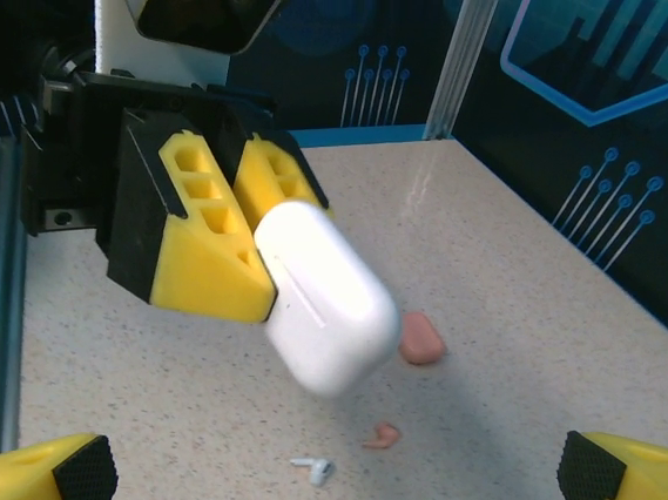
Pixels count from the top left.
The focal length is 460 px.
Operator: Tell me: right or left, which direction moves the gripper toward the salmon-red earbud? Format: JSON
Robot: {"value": "right"}
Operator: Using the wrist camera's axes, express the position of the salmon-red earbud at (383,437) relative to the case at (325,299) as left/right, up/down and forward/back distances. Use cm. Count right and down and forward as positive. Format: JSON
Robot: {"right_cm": 4.8, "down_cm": 12.7, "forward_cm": 26.9}
